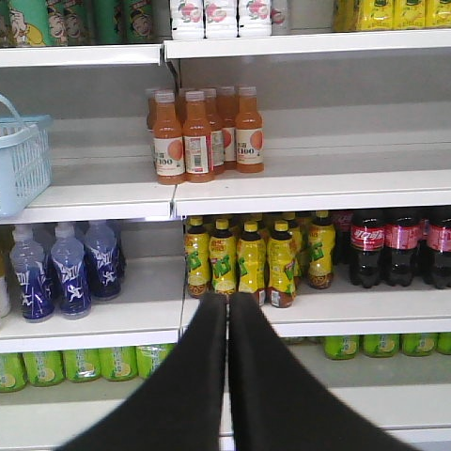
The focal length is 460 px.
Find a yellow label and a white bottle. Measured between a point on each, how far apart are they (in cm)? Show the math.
Yellow label: pixel (223, 253), depth ≈ 93.3 cm
White bottle: pixel (185, 19), depth ≈ 77.4 cm
Difference in the image plane ≈ 40.8 cm
Depth difference = 93.3 - 77.4 = 15.9 cm
Distance = √(difference in the image plane² + depth difference²) = √(40.8² + 15.9²) = 43.8 cm
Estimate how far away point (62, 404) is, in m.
1.01
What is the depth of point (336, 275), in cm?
120.5
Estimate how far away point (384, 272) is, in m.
1.16
